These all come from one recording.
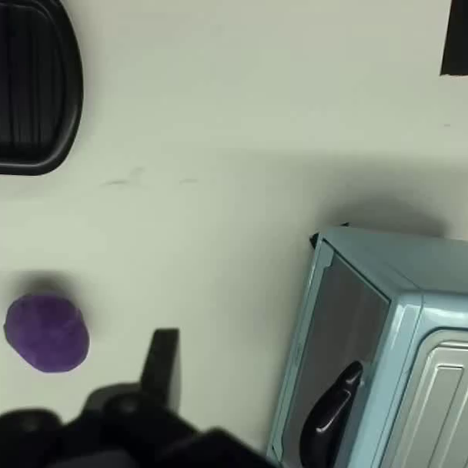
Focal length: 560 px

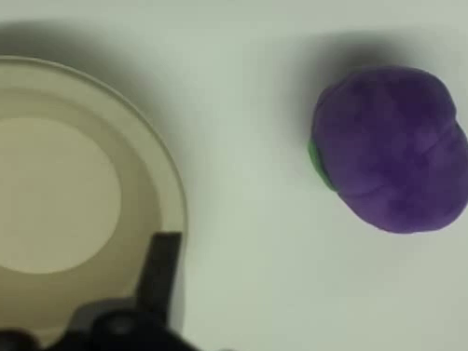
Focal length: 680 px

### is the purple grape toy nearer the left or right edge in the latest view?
right

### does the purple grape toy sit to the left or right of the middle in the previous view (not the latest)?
left

